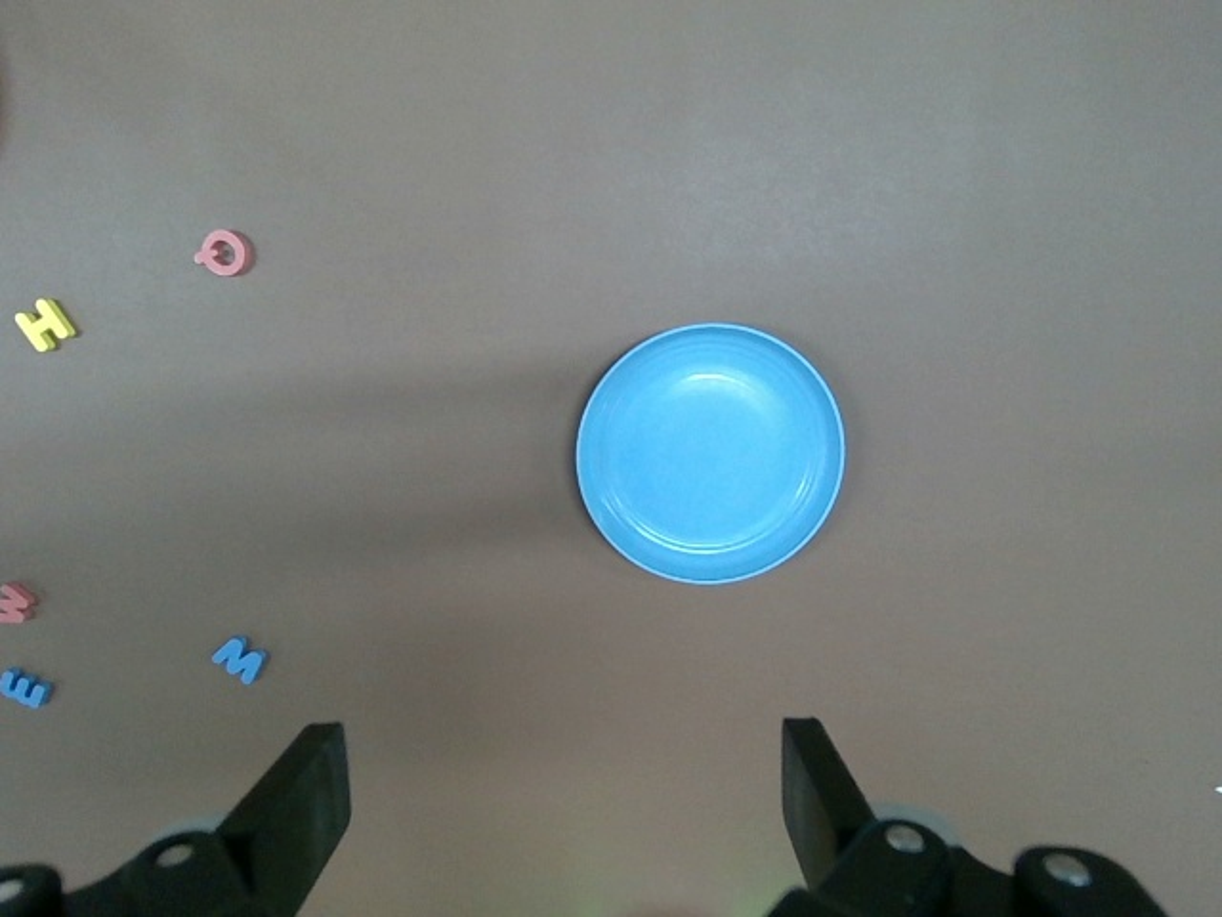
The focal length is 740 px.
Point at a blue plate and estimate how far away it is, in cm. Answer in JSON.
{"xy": [711, 438], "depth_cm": 56.0}
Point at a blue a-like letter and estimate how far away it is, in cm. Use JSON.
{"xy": [235, 660], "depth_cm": 61.3}
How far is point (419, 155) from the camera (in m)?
0.522
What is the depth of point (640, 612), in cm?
59.9
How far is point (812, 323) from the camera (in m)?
0.541
